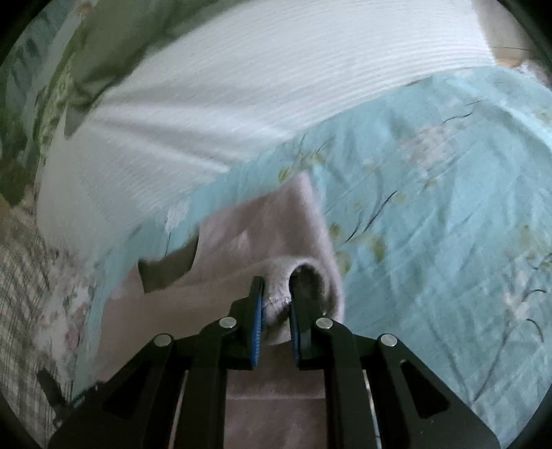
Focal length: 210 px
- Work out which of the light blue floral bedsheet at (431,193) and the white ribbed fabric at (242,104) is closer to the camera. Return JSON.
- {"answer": "light blue floral bedsheet"}
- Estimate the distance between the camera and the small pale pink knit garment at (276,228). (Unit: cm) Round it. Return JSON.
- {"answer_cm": 20}
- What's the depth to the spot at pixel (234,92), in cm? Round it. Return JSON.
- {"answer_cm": 27}
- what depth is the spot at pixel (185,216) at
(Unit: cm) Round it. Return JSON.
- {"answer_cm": 34}
